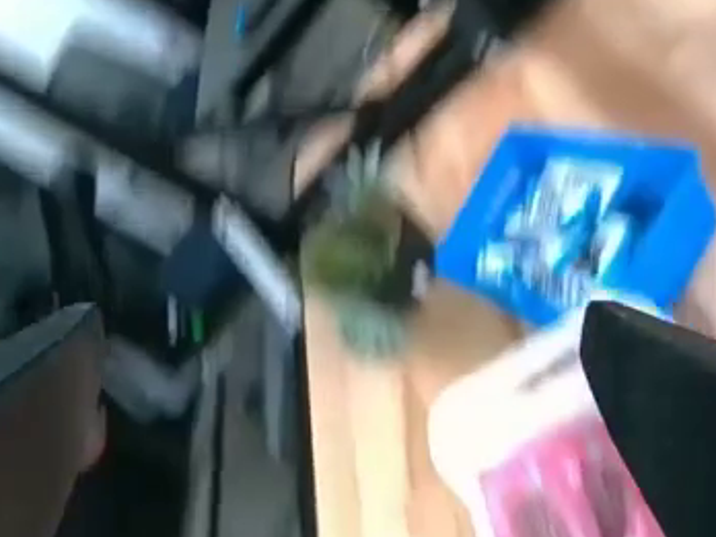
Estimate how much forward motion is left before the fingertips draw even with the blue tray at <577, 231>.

27.3 cm from the fingertips.

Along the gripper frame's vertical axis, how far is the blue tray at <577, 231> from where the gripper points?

You'd move 9.3 cm down.

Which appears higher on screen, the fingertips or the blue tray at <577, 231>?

The blue tray at <577, 231> is higher in the frame.

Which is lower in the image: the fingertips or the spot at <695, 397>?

In the image, the spot at <695, 397> appears lower than the fingertips.

